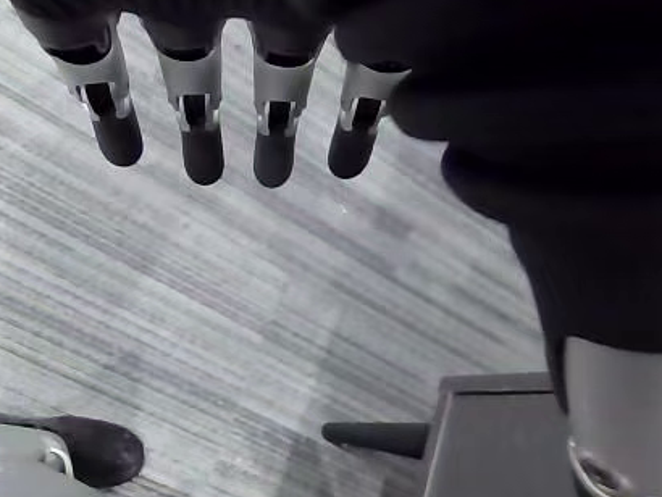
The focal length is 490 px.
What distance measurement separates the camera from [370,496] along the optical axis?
647 millimetres

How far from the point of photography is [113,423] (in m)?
0.52

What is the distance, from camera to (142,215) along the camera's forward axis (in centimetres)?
58.6

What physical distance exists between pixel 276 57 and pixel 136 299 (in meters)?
0.51

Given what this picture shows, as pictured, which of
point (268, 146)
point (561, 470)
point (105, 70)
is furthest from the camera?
point (561, 470)

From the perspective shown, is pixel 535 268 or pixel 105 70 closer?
pixel 535 268

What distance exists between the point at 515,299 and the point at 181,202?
22.45 inches

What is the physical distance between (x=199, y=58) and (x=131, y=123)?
0.118 feet

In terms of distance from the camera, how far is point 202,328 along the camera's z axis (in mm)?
589

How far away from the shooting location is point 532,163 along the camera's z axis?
0.160 ft

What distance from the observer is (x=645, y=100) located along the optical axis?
40 millimetres

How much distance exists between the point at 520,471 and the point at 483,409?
6.3 cm

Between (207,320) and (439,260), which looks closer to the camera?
(207,320)

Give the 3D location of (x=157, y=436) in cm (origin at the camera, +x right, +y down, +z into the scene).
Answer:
(-19.7, 21.1, 53.9)

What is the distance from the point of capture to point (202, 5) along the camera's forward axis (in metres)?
0.07

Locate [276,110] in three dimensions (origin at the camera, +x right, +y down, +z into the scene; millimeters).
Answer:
(-16, -41, 143)

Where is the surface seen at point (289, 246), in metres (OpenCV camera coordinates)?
(-0.059, -0.003, 0.667)

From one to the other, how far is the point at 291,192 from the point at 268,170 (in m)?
0.52

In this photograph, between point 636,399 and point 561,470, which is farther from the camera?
point 561,470

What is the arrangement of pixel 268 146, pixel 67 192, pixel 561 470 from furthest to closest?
pixel 67 192 > pixel 561 470 > pixel 268 146

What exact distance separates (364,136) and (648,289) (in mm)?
107

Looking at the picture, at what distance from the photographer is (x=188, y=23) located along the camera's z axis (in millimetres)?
76

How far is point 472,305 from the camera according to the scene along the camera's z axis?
2.618 feet
